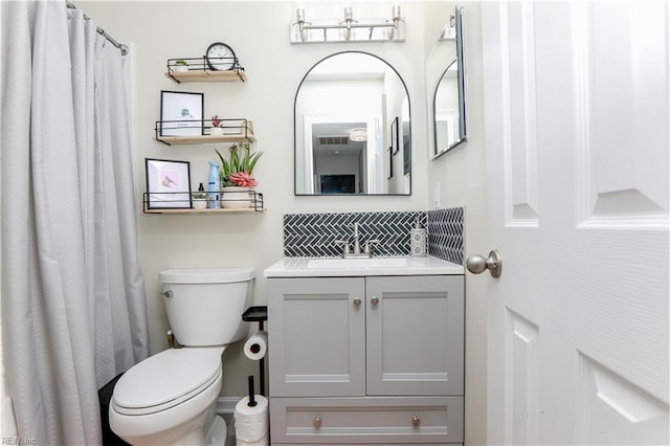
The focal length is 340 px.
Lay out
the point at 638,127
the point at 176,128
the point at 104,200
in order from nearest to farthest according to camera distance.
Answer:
the point at 638,127 → the point at 104,200 → the point at 176,128

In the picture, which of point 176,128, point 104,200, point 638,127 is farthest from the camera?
point 176,128

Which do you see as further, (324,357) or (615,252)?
(324,357)

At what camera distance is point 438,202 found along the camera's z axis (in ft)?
5.49

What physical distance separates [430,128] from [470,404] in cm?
127

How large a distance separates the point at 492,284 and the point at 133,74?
79.7 inches

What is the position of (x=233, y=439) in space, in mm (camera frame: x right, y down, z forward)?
(-496, 1062, 1681)

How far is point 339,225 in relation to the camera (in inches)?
72.6

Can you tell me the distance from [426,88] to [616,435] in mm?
1712

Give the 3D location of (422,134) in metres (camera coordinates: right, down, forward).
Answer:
(0.48, -0.48, 1.86)

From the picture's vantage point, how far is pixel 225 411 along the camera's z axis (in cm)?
184

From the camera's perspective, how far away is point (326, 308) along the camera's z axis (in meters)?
1.36

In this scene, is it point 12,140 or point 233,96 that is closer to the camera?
point 12,140

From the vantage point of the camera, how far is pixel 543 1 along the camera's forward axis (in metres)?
0.56

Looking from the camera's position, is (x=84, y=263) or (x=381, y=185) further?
(x=381, y=185)

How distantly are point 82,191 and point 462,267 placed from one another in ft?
5.08

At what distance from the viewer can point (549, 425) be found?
562 millimetres

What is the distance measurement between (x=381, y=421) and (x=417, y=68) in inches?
68.1

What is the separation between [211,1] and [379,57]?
0.95m

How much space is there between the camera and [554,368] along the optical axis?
1.80 feet

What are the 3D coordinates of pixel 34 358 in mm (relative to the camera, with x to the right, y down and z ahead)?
(-1052, 474, 1196)

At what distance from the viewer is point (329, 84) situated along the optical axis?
1.86 m

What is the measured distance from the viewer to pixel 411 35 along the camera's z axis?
6.11 feet
